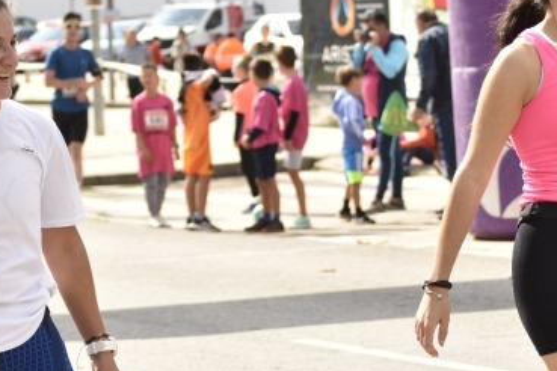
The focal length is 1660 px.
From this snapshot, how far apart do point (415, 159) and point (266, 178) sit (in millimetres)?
5765

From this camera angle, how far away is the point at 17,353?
399 centimetres

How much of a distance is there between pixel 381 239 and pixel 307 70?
12.9m

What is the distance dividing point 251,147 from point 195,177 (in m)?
0.85

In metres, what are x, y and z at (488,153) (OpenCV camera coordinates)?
(0.56, -0.09, 4.44)

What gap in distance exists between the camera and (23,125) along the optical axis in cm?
412

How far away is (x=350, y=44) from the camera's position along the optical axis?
2668 cm

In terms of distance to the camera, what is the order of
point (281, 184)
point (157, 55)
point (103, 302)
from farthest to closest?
point (157, 55)
point (281, 184)
point (103, 302)

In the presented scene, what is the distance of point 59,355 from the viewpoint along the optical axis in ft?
13.4

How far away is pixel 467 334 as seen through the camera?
973 centimetres

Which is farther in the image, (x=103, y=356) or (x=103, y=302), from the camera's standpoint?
(x=103, y=302)

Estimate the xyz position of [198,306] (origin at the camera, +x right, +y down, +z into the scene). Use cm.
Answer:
(-54, 82, 1124)

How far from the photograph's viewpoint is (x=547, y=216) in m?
4.43

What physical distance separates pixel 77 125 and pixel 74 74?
0.64m

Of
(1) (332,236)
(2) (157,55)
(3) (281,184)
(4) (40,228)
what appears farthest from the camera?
(2) (157,55)

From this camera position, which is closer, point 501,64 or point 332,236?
point 501,64

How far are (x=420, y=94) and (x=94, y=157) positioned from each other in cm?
825

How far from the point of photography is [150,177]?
1674 cm

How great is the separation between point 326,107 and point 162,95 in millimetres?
11263

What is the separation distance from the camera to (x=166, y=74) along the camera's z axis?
32545 millimetres

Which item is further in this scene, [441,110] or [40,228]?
[441,110]

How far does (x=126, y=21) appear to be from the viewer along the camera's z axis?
53.0 metres

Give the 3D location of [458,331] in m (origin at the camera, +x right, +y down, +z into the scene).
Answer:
(1.07, 0.87, 9.85)
